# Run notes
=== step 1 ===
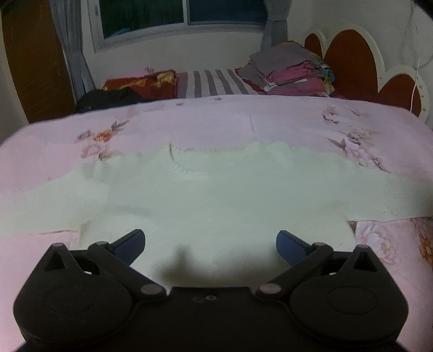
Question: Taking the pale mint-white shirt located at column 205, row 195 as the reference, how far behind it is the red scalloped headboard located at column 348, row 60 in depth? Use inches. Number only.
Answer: 27.1

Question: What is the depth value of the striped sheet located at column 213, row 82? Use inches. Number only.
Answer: 55.5

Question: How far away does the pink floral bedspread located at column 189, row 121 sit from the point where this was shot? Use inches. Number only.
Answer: 16.7

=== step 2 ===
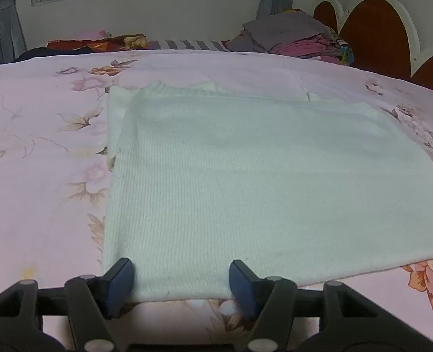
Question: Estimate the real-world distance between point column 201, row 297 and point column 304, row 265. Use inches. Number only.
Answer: 2.9

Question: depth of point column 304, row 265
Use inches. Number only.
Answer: 6.8

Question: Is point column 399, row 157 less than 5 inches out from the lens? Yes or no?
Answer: no

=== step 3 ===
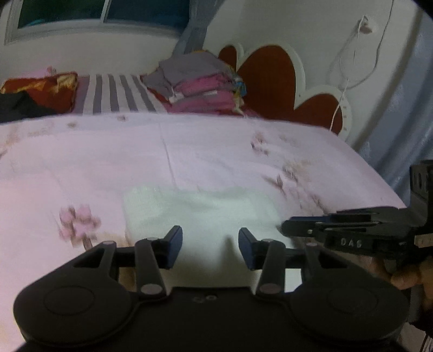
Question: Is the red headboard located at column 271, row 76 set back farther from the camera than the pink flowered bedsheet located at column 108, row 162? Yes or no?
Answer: yes

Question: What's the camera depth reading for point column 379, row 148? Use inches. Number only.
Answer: 28.9

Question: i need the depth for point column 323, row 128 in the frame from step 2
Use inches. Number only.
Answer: 12.7

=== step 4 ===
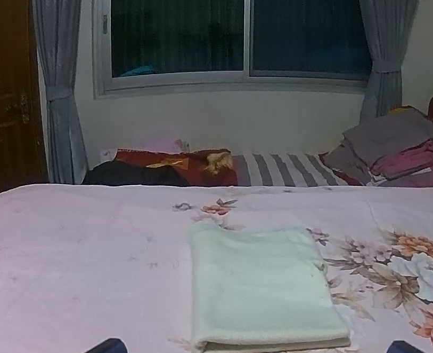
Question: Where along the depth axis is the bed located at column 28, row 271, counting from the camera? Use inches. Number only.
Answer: 22.3

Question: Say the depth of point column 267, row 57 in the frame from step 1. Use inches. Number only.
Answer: 52.9

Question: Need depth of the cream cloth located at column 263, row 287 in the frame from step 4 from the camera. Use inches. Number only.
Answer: 18.7

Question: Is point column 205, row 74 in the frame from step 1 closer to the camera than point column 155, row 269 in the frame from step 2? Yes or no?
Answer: no

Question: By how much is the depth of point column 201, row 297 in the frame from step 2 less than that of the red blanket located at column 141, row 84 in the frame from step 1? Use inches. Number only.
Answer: 42.0

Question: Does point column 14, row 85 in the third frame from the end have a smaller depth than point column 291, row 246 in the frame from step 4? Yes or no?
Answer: yes

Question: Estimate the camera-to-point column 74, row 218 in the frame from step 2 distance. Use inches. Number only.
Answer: 6.9

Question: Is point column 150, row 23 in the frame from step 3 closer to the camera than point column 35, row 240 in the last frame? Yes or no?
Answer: no

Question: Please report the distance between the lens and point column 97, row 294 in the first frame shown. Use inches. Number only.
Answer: 2.0

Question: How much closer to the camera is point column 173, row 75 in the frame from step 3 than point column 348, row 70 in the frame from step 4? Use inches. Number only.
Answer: 41.5

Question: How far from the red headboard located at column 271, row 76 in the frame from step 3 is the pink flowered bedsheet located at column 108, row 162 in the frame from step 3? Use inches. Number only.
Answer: 53.0

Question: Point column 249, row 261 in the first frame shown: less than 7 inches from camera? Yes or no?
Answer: no

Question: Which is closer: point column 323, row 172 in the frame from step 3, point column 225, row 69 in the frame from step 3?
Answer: point column 323, row 172 in the frame from step 3

